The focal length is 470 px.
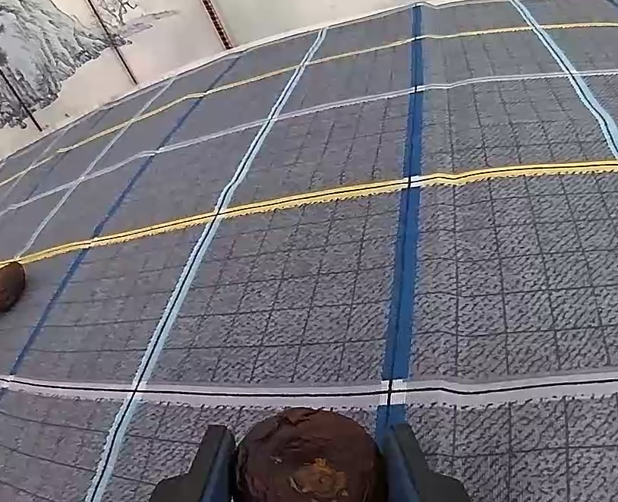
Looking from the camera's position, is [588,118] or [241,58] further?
[241,58]

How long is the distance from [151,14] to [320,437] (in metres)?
1.133

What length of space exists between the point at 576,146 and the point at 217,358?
0.187 meters

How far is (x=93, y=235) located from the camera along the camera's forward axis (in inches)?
11.62

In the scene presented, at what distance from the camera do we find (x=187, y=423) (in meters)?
0.152

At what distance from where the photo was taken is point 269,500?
93 millimetres

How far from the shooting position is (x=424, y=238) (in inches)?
7.02

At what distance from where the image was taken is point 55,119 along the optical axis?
1.399 meters

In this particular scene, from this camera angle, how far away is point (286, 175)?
0.252 m

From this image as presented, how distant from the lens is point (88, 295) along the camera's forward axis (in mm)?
241

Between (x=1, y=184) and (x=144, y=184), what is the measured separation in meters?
0.423

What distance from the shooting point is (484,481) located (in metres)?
0.105

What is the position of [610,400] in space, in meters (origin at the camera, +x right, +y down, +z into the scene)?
(0.084, 0.038, 0.105)

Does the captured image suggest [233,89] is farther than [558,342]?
Yes

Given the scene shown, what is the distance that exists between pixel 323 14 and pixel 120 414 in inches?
32.83

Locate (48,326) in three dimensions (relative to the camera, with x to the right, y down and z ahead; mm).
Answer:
(-149, 38, 235)

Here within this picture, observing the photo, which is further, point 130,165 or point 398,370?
point 130,165
